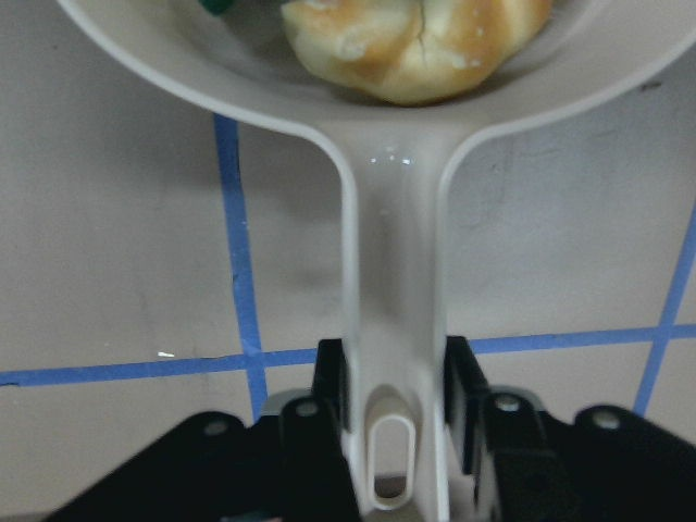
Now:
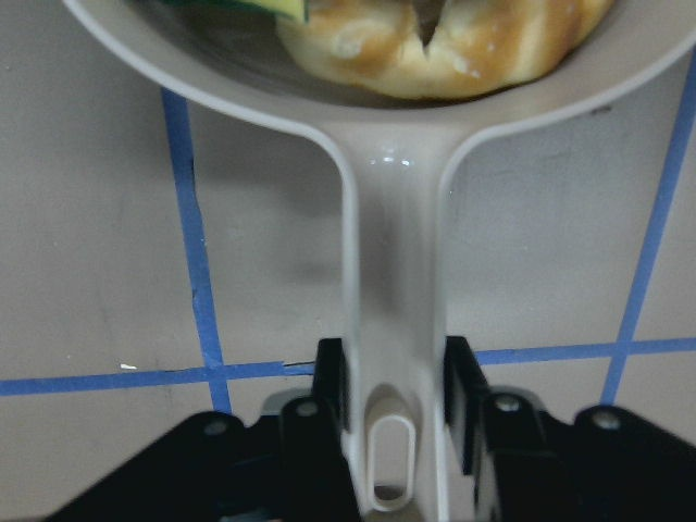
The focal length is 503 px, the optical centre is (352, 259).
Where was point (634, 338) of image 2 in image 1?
[676, 322]
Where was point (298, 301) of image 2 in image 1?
[339, 286]
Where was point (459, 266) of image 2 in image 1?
[502, 249]
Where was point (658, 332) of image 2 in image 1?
out of view
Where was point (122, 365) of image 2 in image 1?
[159, 353]
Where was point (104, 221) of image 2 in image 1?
[144, 205]
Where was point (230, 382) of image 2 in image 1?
[267, 369]
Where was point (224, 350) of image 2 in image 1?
[263, 337]
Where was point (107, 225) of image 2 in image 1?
[146, 209]
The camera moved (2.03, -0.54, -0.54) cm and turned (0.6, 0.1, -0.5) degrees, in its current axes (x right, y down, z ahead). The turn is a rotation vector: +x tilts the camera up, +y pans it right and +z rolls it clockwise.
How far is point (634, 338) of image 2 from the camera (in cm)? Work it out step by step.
Same point in image 1: (676, 322)
Lens distortion: small
With the camera's turn undone = (676, 322) rotated by (-0.6, -0.1, 0.5) degrees = (675, 330)
Parallax in x = 675 - 634 = 41 px
Pixels from centre = 675 - 352 = 323 px
Depth = (focal length * move right - pixels from centre * move ahead) / parallax = (503 * 2.03 - 323 * (-0.54)) / 41 = (1021.09 - (-174.42)) / 41 = 1195.51 / 41 = 29.2 cm
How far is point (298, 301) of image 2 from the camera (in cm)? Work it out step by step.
Same point in image 1: (339, 286)
Lens distortion: small
With the camera's turn undone = (339, 286) rotated by (-0.6, -0.1, 0.5) degrees = (338, 291)
Parallax in x = 338 - 298 = 40 px
Pixels from centre = 338 - 352 = -14 px
Depth = (focal length * move right - pixels from centre * move ahead) / parallax = (503 * 2.03 - (-14) * (-0.54)) / 40 = (1021.09 - 7.56) / 40 = 1013.53 / 40 = 25.3 cm
